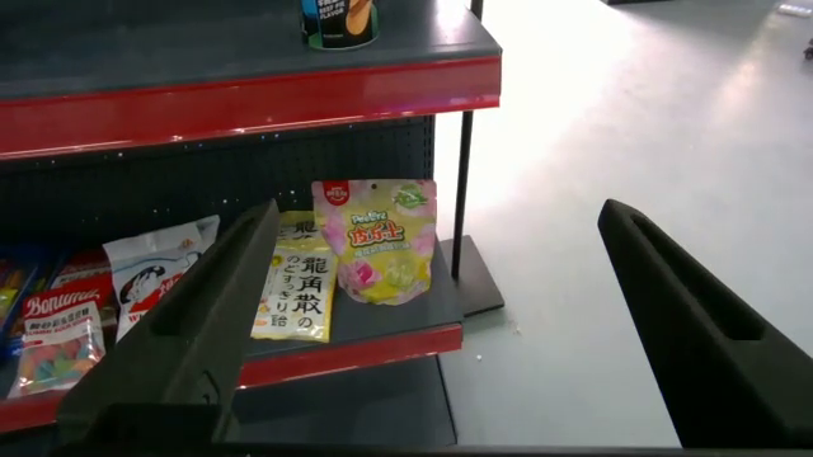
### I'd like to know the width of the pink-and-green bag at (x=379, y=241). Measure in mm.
158 millimeters

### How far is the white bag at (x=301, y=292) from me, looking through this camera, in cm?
Somewhere near 65.5 centimeters.

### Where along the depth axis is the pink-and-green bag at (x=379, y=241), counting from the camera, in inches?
Around 23.6 inches.

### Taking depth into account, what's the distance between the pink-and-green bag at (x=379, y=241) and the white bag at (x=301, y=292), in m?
Roughly 0.159 meters.

